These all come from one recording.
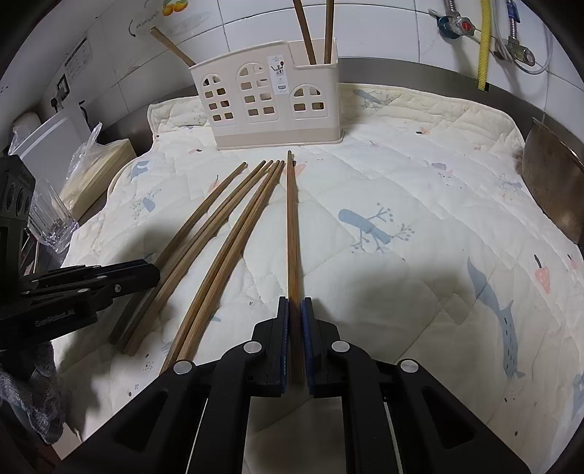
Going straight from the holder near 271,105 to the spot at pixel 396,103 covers 205 millimetres.
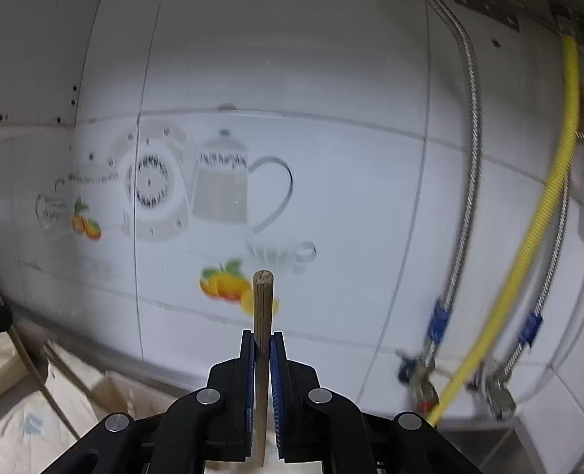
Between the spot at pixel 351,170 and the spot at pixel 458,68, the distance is 186 millimetres.
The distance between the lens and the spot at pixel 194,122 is 303 millimetres.
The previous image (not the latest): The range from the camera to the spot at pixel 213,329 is 127 millimetres.
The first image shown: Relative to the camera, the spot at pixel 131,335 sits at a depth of 126 millimetres.
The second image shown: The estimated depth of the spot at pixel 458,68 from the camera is 253 millimetres.
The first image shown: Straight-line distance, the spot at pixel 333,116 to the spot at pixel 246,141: 126 millimetres.
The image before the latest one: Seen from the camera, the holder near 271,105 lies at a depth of 238 millimetres.
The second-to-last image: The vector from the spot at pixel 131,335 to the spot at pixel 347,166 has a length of 254 millimetres.
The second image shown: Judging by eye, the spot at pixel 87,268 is 366 millimetres from the camera.
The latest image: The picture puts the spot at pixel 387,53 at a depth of 263 millimetres.
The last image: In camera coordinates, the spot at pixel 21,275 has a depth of 398 millimetres.
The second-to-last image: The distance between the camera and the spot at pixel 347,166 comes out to 223 millimetres.
